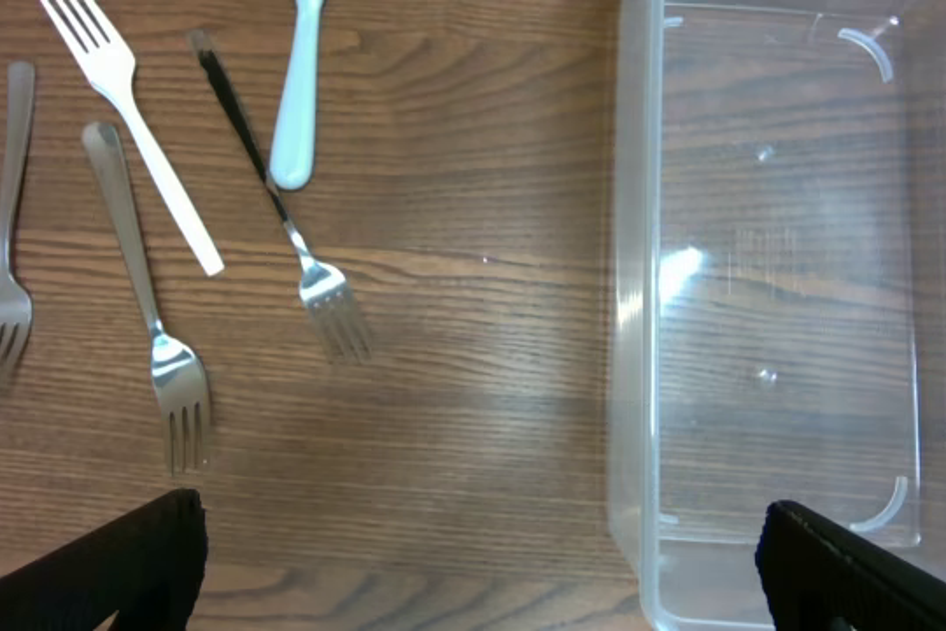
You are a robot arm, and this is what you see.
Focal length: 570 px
Query: What translation of the gripper, in its own frame, lands the fingertips on the white plastic fork at pixel (100,49)? No need to be exact.
Result: Left 21 centimeters, up 7 centimeters, forward 26 centimeters.
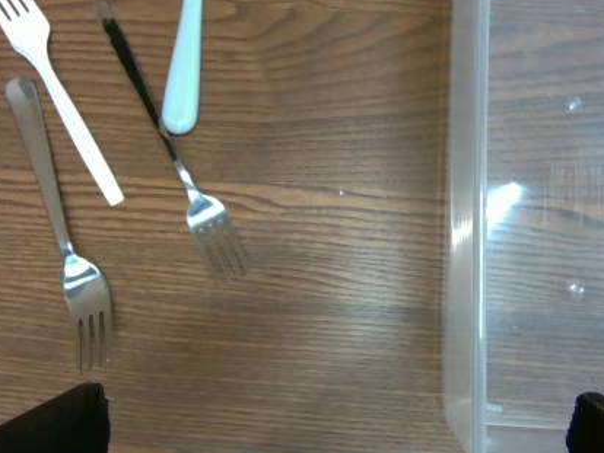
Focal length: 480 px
Query: What translation of the gripper, in its own frame, lands the fingertips on the white plastic fork at pixel (21,18)? No need to be exact.
Result: Left 21 centimeters, up 7 centimeters, forward 26 centimeters.
